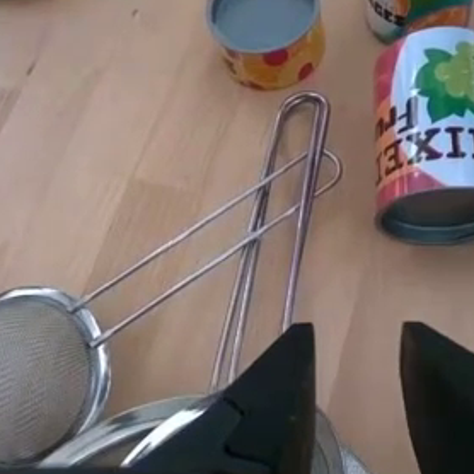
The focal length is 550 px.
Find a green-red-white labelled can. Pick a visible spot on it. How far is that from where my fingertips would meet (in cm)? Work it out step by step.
Where the fingertips would meet: pixel (364, 353), depth ~ 10.9 cm
Green-red-white labelled can: pixel (445, 190), depth ~ 22.9 cm
Forward = object depth - fingertip depth = 22.9 - 10.9 = 12.0 cm
Right of the fingertips ~ 4.6 cm
Down from the fingertips ~ -4.8 cm
Straight-line distance = sqrt(forward**2 + right**2 + down**2) = sqrt(12.0**2 + 4.6**2 + (-4.8)**2) = 13.7 cm
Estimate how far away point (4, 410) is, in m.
0.236
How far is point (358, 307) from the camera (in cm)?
27.6
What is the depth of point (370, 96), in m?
0.318
